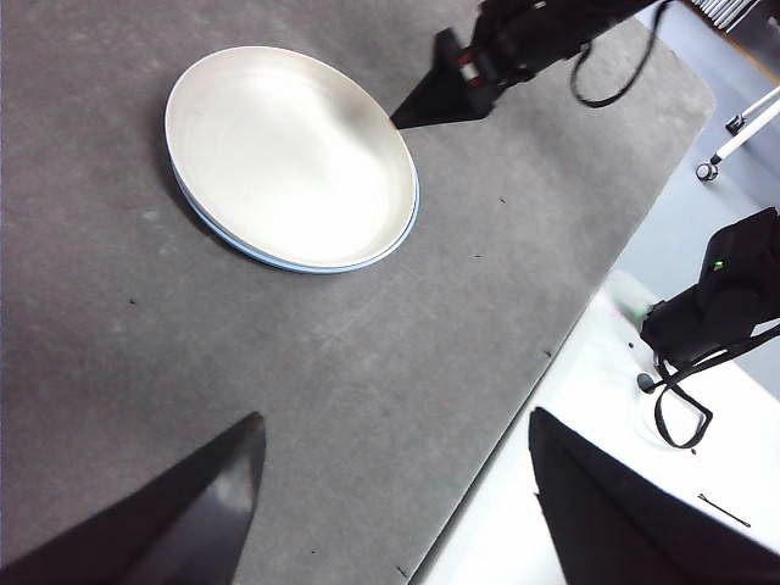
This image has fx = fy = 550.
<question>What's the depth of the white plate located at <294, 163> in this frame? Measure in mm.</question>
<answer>Roughly 468 millimetres.</answer>
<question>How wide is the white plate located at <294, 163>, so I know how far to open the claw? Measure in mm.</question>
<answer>Maybe 214 millimetres.</answer>
